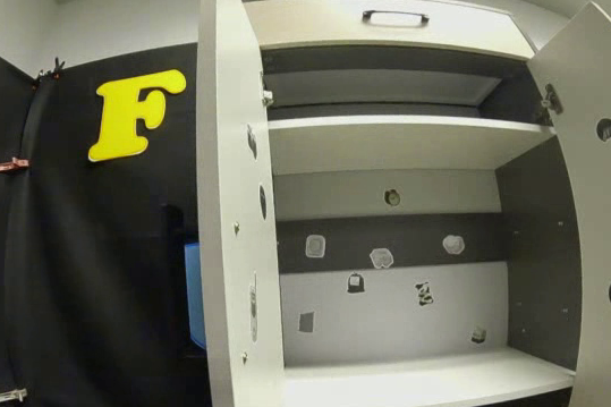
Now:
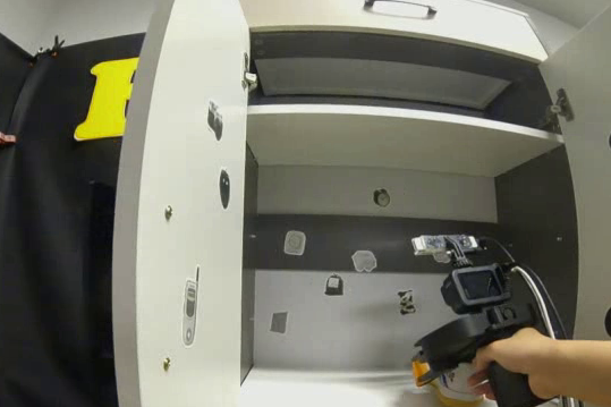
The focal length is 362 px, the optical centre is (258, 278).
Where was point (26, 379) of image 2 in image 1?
[60, 398]
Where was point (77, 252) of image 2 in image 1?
[103, 269]
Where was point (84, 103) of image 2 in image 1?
[94, 125]
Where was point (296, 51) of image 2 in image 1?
[301, 65]
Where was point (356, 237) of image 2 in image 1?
[372, 236]
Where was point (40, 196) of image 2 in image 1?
[59, 218]
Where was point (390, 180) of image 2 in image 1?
[398, 180]
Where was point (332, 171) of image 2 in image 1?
[343, 176]
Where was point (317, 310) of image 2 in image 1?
[342, 307]
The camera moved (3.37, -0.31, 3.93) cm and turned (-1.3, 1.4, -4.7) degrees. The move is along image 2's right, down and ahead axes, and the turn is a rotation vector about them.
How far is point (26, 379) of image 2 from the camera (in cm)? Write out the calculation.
Same point in image 1: (60, 398)
Lens distortion: too large to triangulate
Depth by eye ≈ 81.9 cm
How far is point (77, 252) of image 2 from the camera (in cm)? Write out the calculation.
Same point in image 1: (103, 269)
Lens distortion: too large to triangulate
Depth by eye ≈ 83.4 cm
